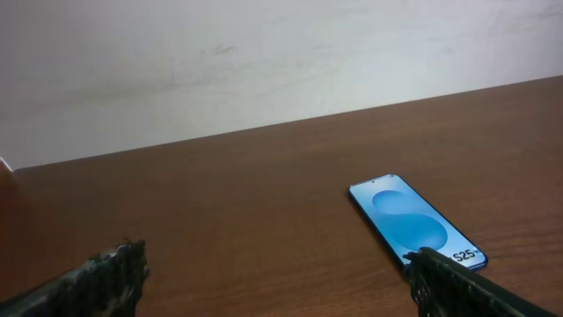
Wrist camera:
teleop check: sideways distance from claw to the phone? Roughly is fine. Should be 6 inches to the right.
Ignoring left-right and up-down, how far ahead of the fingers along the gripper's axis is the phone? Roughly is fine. Roughly 7 inches ahead of the tips.
